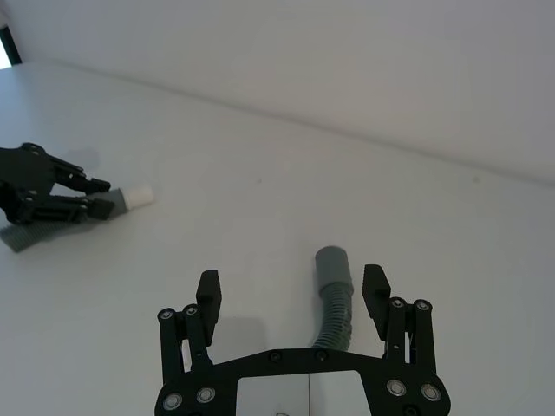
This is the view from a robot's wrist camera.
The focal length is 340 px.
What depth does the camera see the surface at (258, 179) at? ~18.1 in
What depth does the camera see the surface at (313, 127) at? ~22.2 in
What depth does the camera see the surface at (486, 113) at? ~17.8 in
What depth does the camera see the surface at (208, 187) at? ~17.4 in
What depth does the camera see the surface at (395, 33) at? ~16.8 in
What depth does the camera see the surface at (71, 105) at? ~22.3 in
